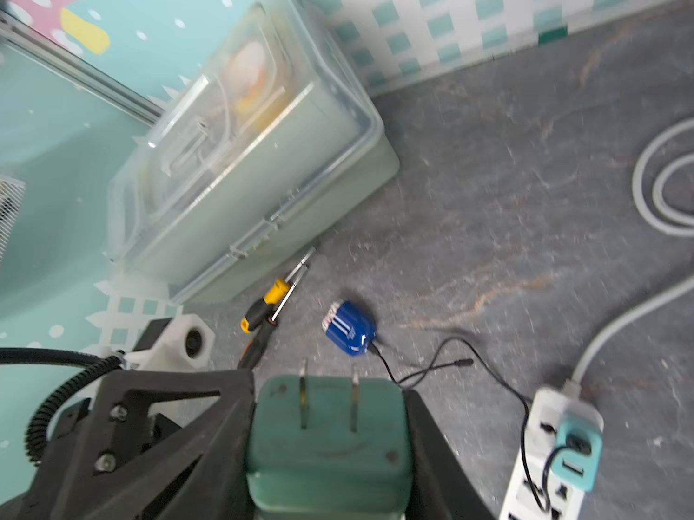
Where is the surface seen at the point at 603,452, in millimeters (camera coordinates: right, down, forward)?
(228, 160, 306)

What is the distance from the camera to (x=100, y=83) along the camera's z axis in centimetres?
56.7

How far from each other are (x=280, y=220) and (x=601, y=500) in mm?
414

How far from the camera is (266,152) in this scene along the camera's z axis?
34.4 cm

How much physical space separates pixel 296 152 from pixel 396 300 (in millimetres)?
222

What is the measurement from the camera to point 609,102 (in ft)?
1.16

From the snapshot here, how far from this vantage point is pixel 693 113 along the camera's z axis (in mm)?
319

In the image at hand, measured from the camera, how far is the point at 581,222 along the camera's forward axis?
13.65 inches

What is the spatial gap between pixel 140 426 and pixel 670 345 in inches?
16.14

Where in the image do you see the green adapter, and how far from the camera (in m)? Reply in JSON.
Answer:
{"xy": [327, 439], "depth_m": 0.080}

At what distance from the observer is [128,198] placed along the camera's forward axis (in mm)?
432

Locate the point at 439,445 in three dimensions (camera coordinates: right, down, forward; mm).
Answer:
(21, 40, 76)

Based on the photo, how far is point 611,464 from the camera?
0.30m

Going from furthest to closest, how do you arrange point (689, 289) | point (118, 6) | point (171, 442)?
point (118, 6) > point (689, 289) > point (171, 442)

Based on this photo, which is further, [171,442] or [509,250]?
[509,250]

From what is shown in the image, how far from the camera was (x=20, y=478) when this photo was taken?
501 millimetres

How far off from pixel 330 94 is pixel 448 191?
20.1 centimetres

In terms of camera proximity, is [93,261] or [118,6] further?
[93,261]
